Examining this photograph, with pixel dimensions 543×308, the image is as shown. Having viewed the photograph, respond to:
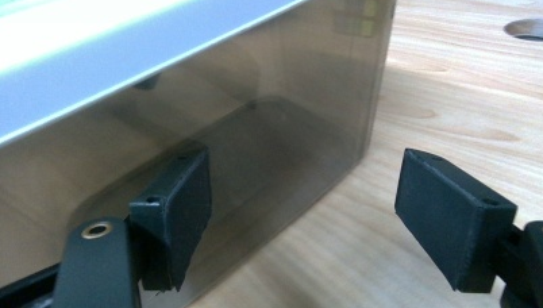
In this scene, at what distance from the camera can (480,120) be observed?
20.0 centimetres

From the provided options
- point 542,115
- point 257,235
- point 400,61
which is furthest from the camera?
point 400,61

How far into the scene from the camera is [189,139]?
0.09 metres

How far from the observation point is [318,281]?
143mm

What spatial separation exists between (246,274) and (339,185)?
0.251 ft

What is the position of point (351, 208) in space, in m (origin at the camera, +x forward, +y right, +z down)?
(0.169, 0.046, 0.032)

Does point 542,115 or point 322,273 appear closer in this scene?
point 322,273

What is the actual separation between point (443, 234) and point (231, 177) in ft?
0.22

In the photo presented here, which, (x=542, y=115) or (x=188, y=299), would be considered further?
(x=542, y=115)

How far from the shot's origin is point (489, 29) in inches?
11.33

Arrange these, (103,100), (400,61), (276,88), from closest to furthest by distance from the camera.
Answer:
(103,100)
(276,88)
(400,61)

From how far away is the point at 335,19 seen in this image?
0.322ft

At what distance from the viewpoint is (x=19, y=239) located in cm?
6.8

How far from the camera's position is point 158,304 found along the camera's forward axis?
0.359 ft

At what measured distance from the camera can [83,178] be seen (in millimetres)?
71

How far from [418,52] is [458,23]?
0.07 metres

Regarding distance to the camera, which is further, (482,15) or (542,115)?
(482,15)

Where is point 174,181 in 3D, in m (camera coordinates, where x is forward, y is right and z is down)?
(0.073, -0.024, 0.007)

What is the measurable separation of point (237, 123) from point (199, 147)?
0.01m

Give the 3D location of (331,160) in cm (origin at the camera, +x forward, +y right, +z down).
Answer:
(16.6, 3.4, 0.3)

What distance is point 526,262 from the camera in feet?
0.20

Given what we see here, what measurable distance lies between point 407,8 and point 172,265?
1.324 feet

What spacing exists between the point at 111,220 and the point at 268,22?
0.215ft
